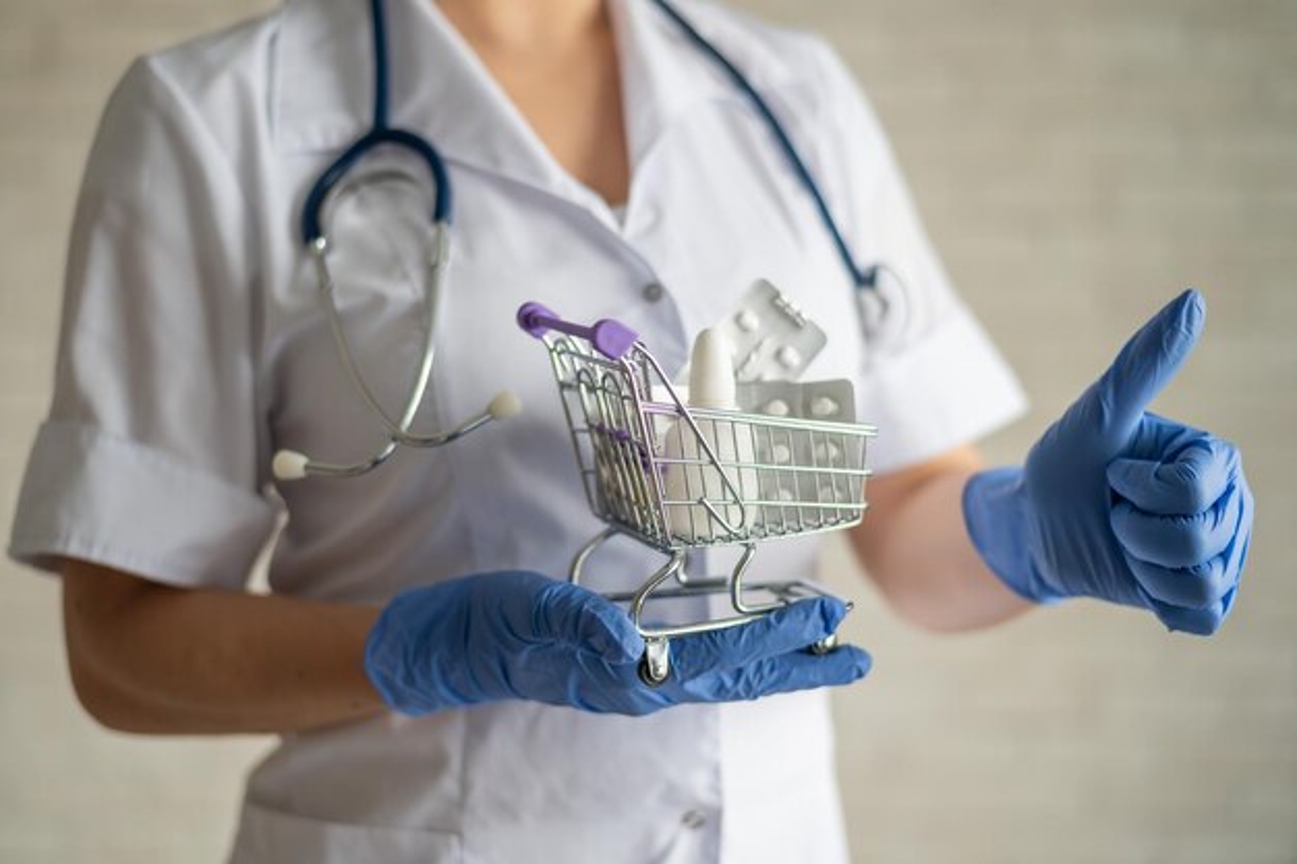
How far is the white bottle cap @ 711,371 located from the metal wire basket @ 693,473? Tell me briefly.
Answer: Close to 3.5 cm.
From the camera's point of view, is the metal wire basket @ 693,473 more than 100 cm away? True or false?
Answer: false
What's the distance from my viewpoint to the white bottle cap @ 711,371? Tell me briefly.
Answer: Approximately 71.3 cm.
